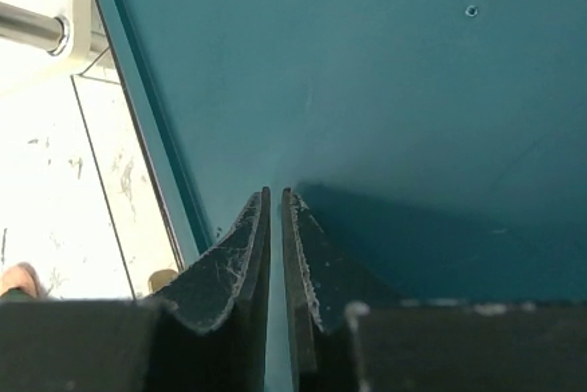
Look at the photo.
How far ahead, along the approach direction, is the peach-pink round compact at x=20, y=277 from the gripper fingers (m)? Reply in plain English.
The approach-axis offset between the TCP and the peach-pink round compact at x=20, y=277 is 0.130 m.
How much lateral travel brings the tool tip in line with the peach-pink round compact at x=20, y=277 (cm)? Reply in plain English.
Measured sideways from the fingers, the position of the peach-pink round compact at x=20, y=277 is 23.9 cm left.
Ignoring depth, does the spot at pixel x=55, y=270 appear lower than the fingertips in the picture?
Yes.
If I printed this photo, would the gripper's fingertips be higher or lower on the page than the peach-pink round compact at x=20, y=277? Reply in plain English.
In the photo, the gripper's fingertips appear higher than the peach-pink round compact at x=20, y=277.
